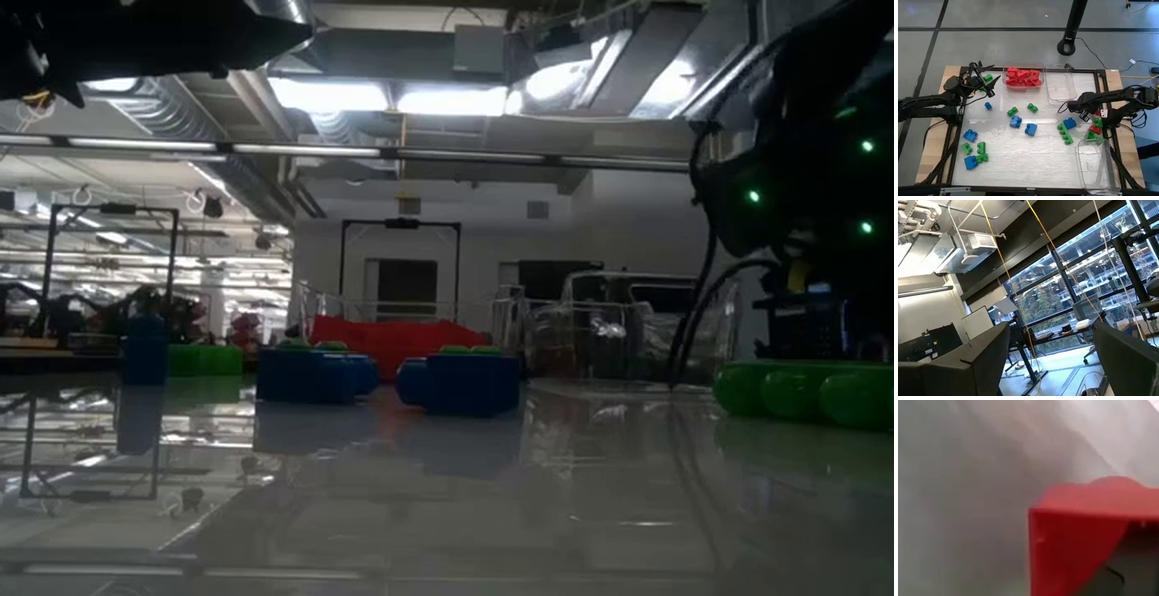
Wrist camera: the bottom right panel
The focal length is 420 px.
shallower of the glossy red studded brick at (1083, 546) and the spot at pixel (1136, 442): glossy red studded brick at (1083, 546)
the spot at pixel (1012, 473) z distance from camera (centimetres): 12.2
the spot at pixel (975, 525) camera depth (centimetres): 12.6
more remote of the spot at pixel (931, 488) and the spot at pixel (981, 582): spot at pixel (981, 582)
spatial distance the spot at pixel (931, 488) to the glossy red studded brick at (1083, 546) (centimetres): 4.5
Distance (the spot at pixel (1136, 442), the spot at pixel (1094, 479)) (centimetres): 1.9
